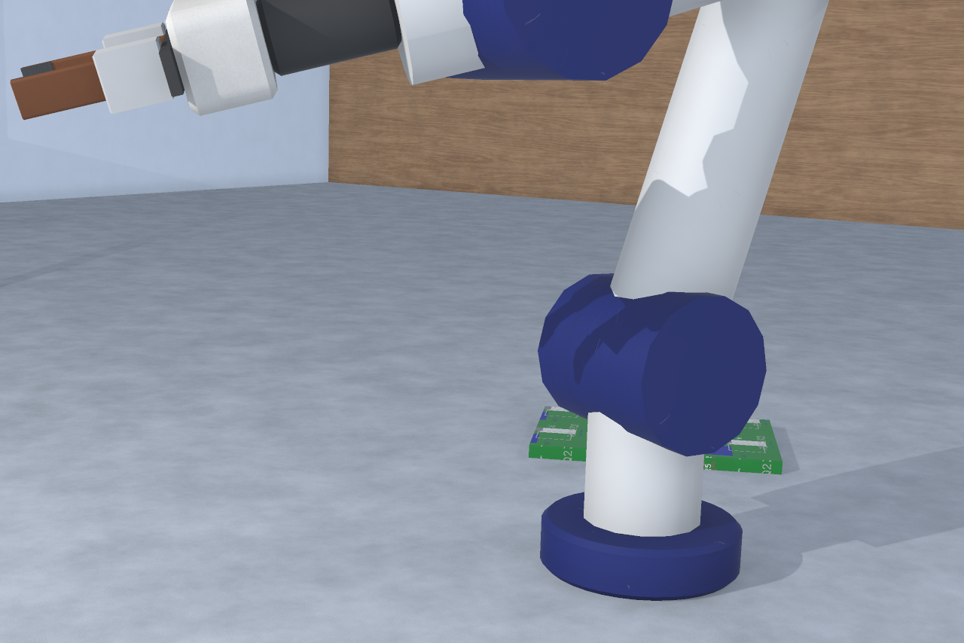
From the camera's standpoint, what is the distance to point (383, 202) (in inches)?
153.03

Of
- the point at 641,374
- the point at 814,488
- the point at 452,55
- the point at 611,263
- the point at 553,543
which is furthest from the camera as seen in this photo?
the point at 611,263

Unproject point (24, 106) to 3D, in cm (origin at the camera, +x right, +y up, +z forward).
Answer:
(-22.2, 10.4, 62.8)

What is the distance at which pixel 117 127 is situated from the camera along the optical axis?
3.85m

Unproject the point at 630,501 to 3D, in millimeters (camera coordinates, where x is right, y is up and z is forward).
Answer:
(99, -120, 864)

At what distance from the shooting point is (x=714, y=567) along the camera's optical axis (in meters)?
0.85

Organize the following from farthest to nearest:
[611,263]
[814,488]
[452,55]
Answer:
[611,263], [814,488], [452,55]

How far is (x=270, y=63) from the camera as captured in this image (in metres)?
0.63

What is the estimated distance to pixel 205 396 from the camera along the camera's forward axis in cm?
137.3

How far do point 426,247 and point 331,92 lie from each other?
6.674 ft

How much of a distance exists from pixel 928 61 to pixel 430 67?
3.22 meters

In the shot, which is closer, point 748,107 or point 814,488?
point 748,107

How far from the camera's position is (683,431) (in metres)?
0.84

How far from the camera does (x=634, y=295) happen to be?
2.807 feet

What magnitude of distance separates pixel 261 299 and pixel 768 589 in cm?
129.0

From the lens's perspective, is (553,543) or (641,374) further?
(553,543)

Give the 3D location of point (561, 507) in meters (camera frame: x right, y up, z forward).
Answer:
(0.057, -0.133, 0.921)

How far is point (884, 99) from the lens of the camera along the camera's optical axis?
142.90 inches

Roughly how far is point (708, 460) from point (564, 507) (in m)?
0.27

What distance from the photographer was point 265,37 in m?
0.64

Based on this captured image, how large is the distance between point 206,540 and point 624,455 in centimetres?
31.0

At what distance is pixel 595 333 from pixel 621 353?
0.03 metres

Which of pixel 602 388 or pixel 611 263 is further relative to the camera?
pixel 611 263
